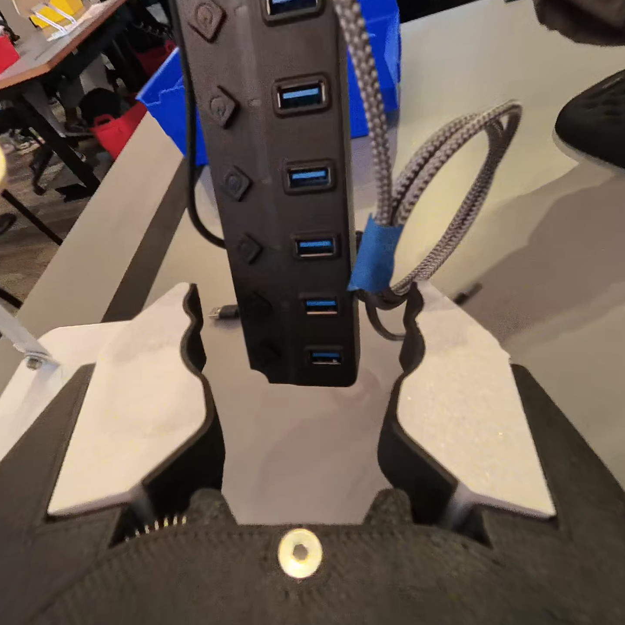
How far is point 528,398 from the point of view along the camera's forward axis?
79 mm

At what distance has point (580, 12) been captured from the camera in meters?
0.231

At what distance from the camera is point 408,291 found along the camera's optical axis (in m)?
0.123

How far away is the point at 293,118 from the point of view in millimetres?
103

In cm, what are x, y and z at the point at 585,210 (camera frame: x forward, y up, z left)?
(28.0, 8.0, -21.3)

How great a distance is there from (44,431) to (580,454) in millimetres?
104

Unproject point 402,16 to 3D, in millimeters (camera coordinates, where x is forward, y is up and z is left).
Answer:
(2264, 1908, -575)

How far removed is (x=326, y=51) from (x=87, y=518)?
0.386 feet

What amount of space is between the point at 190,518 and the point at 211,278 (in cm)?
31.2

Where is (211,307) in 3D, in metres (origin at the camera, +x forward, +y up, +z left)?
(0.327, 0.005, 0.096)

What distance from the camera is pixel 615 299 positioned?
9.32 inches

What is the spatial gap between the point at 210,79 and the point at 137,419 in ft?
0.320

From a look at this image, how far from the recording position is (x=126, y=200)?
1.591 feet

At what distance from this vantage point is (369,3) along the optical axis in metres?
0.460

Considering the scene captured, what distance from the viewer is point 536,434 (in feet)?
0.233

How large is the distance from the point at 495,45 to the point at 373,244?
1.696 ft

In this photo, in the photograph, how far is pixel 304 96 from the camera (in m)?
0.100

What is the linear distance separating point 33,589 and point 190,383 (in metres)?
0.041
